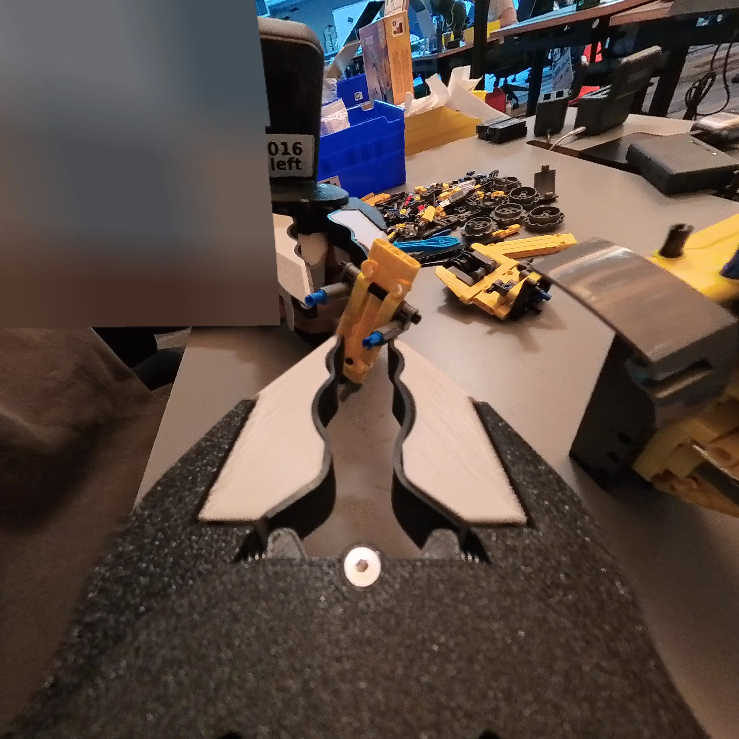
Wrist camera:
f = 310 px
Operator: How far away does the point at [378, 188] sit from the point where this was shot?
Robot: around 55.0 centimetres
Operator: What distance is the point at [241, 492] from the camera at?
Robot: around 6.8 centimetres
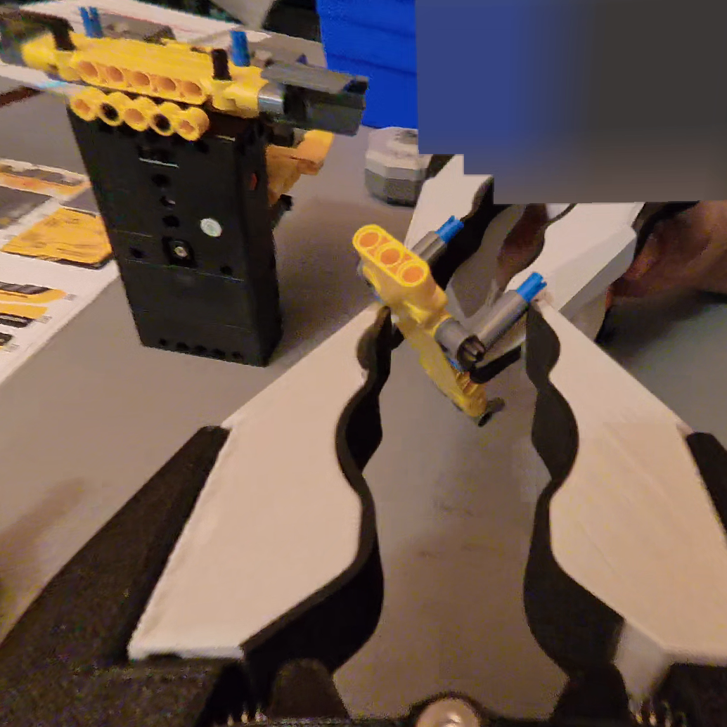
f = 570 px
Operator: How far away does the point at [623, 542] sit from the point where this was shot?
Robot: around 7.0 centimetres
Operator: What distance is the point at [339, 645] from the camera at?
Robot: around 7.2 centimetres
